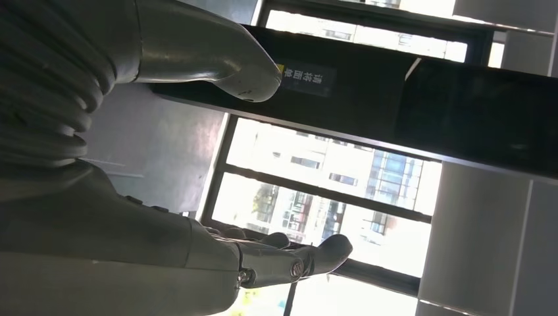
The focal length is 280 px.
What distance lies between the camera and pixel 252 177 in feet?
6.20

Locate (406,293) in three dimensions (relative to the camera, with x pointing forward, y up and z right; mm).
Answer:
(1557, -730, 703)

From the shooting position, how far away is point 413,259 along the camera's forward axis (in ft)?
5.30

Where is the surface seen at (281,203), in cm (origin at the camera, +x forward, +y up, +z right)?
(183.7, -26.5, 1.8)

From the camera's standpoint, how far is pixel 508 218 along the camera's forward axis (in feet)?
4.55

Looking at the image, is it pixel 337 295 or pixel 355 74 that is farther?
pixel 337 295

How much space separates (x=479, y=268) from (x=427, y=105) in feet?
4.69

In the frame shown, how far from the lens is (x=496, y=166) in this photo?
344mm

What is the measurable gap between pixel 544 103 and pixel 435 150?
0.14m

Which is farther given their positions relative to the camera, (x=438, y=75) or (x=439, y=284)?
(x=439, y=284)

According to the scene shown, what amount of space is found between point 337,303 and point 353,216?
0.54 metres

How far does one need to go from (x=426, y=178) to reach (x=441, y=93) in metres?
1.46

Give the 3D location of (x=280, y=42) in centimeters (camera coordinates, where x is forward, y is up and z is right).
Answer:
(41.0, 17.4, 0.2)

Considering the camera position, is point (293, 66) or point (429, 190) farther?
point (429, 190)

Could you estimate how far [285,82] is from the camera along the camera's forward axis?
15.88 inches

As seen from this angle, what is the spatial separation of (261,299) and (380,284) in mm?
746

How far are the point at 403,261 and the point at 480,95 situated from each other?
4.937 feet

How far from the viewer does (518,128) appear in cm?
34.5

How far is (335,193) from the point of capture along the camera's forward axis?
1772 millimetres

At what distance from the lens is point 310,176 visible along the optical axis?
1830mm

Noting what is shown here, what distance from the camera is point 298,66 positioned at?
403mm
